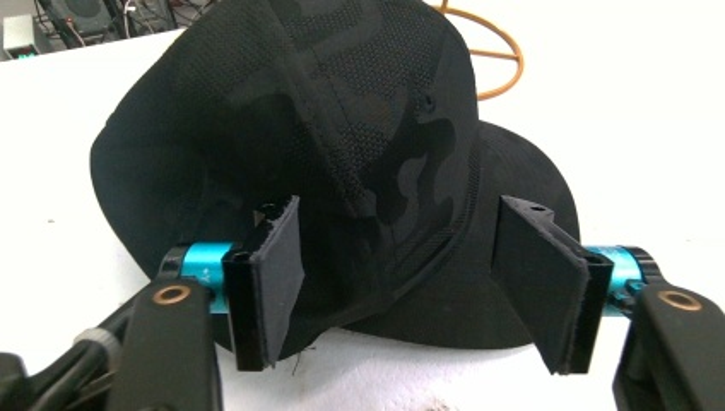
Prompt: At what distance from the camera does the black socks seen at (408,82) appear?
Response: This photo doesn't show any black socks.

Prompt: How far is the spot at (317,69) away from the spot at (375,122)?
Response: ~1.1 in.

